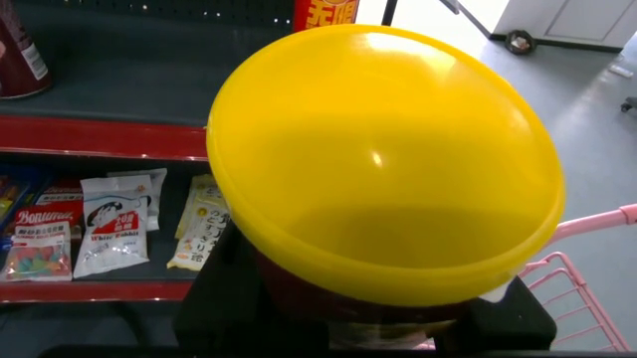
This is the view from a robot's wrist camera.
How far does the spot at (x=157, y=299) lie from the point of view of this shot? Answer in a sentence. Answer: In camera coordinates, the spot at (x=157, y=299) has a depth of 68.6 centimeters.
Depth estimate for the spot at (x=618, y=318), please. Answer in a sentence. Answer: Judging by eye, the spot at (x=618, y=318) is 135.0 centimeters from the camera.
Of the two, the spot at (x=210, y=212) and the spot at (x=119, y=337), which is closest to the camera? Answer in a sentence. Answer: When the spot at (x=210, y=212) and the spot at (x=119, y=337) are compared by distance to the camera, the closer is the spot at (x=210, y=212).
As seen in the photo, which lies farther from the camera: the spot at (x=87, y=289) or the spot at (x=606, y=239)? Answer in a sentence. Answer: Of the two, the spot at (x=87, y=289) and the spot at (x=606, y=239), the farther is the spot at (x=606, y=239).
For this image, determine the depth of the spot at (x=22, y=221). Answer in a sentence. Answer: The photo places the spot at (x=22, y=221) at a depth of 68.1 centimeters.
